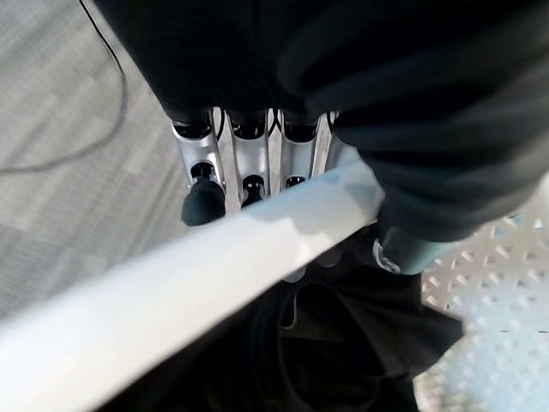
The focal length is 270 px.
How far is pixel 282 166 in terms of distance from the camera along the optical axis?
139mm

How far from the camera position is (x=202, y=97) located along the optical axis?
83 millimetres

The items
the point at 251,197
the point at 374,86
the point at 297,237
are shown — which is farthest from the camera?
the point at 251,197

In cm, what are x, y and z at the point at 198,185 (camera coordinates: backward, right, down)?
(-12.4, -3.8, -1.7)

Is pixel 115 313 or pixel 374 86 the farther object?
pixel 115 313

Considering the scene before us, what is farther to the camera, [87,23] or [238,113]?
[87,23]

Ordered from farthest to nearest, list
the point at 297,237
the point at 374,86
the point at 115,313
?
the point at 297,237 > the point at 115,313 > the point at 374,86

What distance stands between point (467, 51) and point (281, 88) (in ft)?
0.153

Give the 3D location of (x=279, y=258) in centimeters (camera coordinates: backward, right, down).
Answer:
(-9.6, 0.0, 1.3)

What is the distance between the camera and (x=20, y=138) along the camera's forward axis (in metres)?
0.520

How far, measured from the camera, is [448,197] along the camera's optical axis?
6.3cm

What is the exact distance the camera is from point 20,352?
65mm

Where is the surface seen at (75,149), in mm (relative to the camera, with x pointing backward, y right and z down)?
(-569, -433, -153)

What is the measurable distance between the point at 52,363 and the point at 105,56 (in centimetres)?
81.2

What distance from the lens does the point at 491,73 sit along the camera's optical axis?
42 millimetres

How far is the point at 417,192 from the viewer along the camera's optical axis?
0.218 ft

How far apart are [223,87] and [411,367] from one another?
15.5 centimetres

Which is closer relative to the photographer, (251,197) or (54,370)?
(54,370)

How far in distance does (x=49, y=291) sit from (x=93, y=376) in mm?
567

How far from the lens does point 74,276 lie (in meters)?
0.518

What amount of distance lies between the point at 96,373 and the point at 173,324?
2.2 cm

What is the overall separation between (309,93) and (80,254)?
62.0cm

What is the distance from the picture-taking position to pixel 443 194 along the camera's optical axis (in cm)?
6.2
